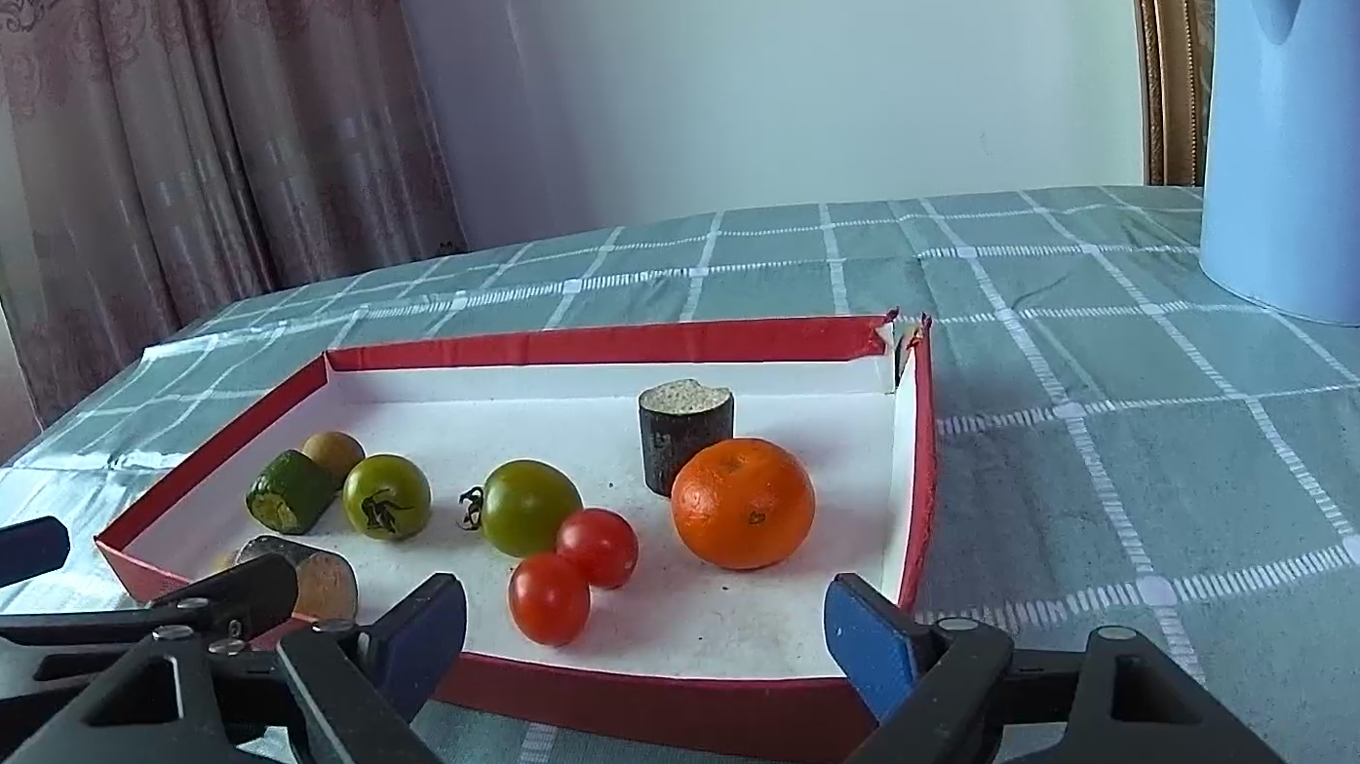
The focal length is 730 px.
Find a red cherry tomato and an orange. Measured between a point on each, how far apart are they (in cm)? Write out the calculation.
Red cherry tomato: pixel (548, 591), depth ≈ 20.9 cm
Orange: pixel (743, 503), depth ≈ 21.6 cm
Difference across the image ≈ 6.3 cm
Depth difference = 21.6 - 20.9 = 0.7 cm
Distance = √(difference across the image² + depth difference²) = √(6.3² + 0.7²) = 6.3 cm
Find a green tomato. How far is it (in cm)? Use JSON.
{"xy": [386, 499], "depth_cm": 26.1}
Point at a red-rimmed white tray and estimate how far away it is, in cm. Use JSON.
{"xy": [689, 657], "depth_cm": 20.1}
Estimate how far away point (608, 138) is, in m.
1.195
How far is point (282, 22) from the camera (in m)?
1.031
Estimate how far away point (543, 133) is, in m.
1.244
